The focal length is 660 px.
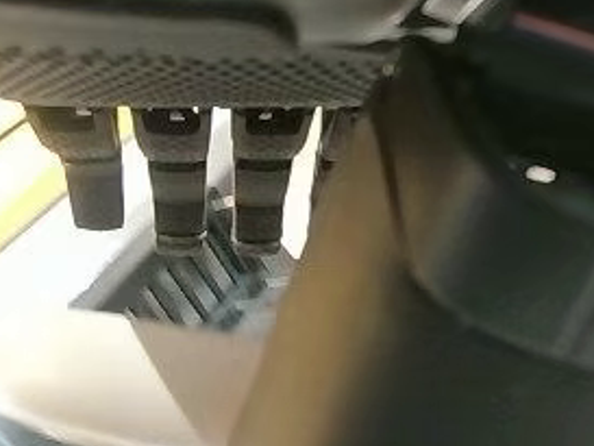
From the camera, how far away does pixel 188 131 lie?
140 mm

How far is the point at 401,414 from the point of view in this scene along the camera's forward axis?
0.060 meters

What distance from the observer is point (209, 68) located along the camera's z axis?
0.247ft

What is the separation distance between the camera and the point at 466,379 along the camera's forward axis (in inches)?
2.31

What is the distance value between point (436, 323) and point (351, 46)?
29 millimetres

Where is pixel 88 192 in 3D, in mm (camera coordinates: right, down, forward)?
(-49, -7, 152)

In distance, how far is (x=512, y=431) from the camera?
0.061m

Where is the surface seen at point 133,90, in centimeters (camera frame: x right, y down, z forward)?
(-2.1, -1.7, 8.4)

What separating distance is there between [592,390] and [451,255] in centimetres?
1.9

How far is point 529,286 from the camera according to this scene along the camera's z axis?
0.055 meters

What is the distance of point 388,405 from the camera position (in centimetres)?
6.1

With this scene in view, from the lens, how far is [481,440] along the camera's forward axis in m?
0.061

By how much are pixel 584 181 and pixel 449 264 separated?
1.2 centimetres

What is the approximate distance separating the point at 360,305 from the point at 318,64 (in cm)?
2.8

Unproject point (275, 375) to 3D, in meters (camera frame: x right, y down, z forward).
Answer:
(-0.002, 0.017, 0.071)

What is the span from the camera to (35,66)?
0.252ft

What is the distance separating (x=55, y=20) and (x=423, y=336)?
0.152 feet
